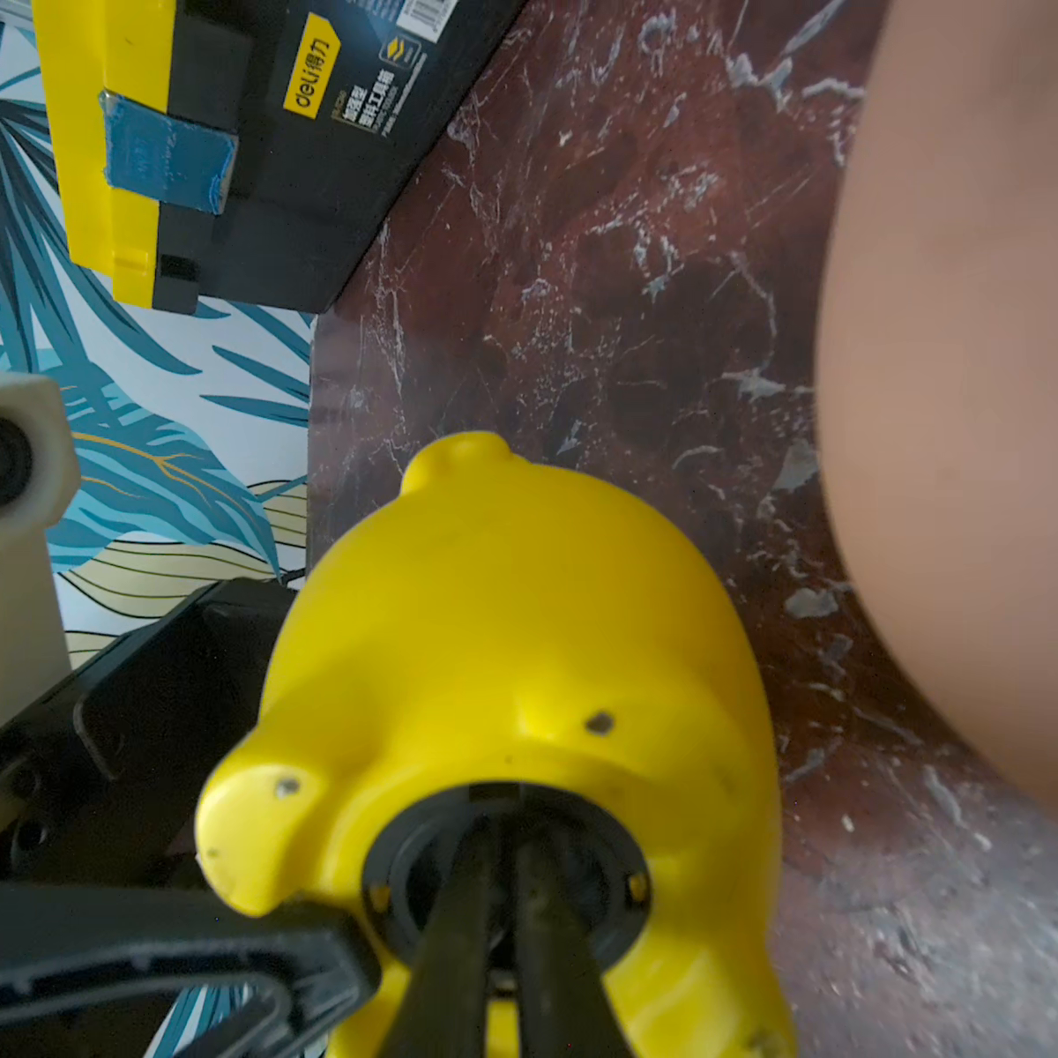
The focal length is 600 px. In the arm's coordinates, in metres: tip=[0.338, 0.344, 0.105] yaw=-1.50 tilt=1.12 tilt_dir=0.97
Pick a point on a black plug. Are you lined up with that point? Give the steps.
Black plug: at (610, 844)
Going straight down, the gripper lands at: (828, 778)
Gap right in the image ~ 0.021 m, ignoring height (the point only appears left of the landing spot because of the viewpoint)
Gap up in the image ~ 0.007 m, ignoring height (the point only appears below the landing spot because of the viewpoint)
Image right, in the arm's axes = (cos(yaw), sin(yaw)) = (cos(-1.50), sin(-1.50)) = (0.071, -0.997)
Image up, in the arm's axes = (-sin(yaw), cos(yaw)) = (0.997, 0.071)
Move = gap right * image right + gap up * image up = 0.021 * (0.071, -0.997) + 0.007 * (0.997, 0.071) = (0.008, -0.020) m
New position = tip + move = (0.338, 0.344) + (0.008, -0.020) = (0.346, 0.324) m
Distance to move = sqrt(0.008**2 + (-0.020)**2) = 0.022 m
Lined up (within 0.02 m)? 0.022 >= 0.02, so no
